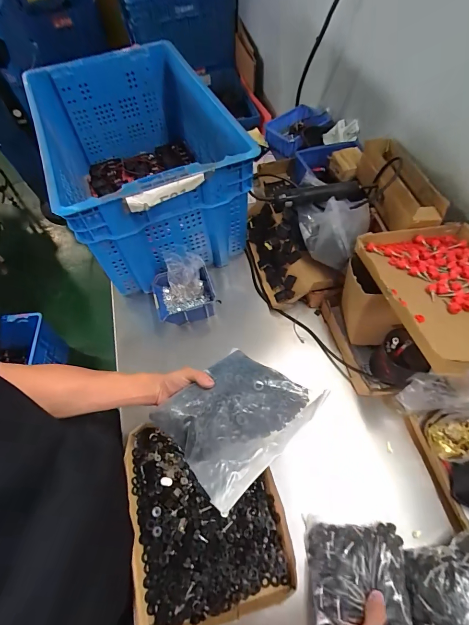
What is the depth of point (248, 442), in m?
0.457
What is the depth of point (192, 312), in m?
0.731
